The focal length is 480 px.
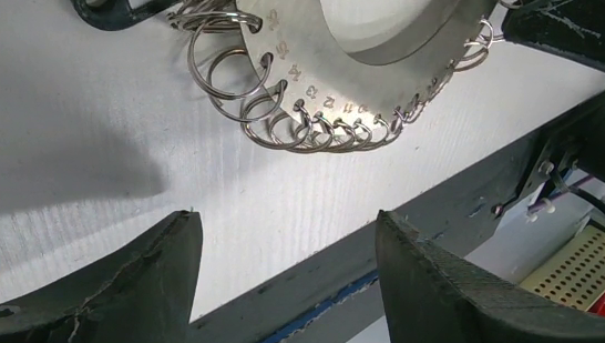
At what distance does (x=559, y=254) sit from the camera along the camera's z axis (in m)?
0.758

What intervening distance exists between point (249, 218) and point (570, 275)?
0.689 m

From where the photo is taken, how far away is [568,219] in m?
0.692

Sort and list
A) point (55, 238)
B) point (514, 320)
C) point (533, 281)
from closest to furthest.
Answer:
point (514, 320)
point (55, 238)
point (533, 281)

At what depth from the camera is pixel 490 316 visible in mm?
68

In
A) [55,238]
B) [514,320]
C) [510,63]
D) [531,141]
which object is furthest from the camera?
[531,141]

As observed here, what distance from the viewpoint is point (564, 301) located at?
69.4cm

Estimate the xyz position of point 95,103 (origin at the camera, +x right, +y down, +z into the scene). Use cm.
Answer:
(-5.5, -1.8, 12.5)

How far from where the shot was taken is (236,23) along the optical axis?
132mm

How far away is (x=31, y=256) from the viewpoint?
0.137 metres

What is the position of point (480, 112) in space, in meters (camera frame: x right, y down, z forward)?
(0.110, -0.036, 0.298)

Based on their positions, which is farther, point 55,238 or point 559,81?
point 559,81

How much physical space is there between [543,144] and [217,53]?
341 millimetres

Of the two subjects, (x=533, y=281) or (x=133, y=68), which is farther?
(x=533, y=281)

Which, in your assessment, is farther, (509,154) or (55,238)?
(509,154)

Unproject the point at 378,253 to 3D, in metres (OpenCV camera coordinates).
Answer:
(0.022, 0.024, 0.145)

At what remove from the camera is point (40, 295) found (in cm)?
8.0

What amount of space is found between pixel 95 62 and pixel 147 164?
0.038 m

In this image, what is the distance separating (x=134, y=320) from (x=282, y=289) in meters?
0.168

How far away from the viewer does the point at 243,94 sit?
153 millimetres

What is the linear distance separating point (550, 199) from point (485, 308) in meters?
0.519

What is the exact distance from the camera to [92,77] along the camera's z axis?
0.396 ft

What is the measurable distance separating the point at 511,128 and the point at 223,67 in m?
0.267
